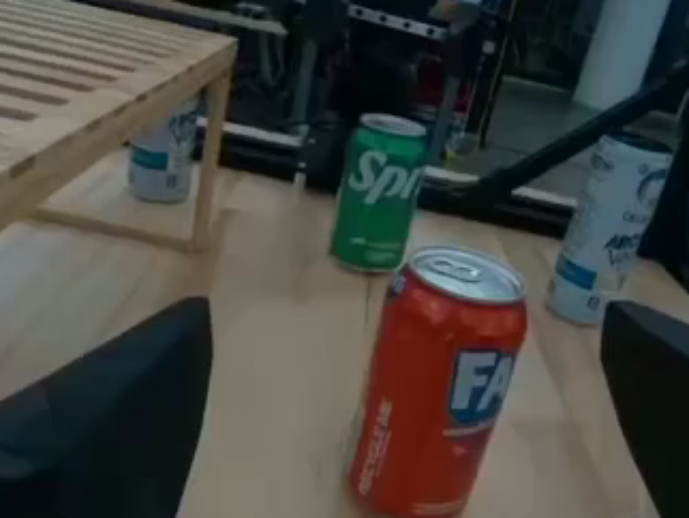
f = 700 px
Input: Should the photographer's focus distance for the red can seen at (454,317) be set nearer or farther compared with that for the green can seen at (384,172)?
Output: nearer
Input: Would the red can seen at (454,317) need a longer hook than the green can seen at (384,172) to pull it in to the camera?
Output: no
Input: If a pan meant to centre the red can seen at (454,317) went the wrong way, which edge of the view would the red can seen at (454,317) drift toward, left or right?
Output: right
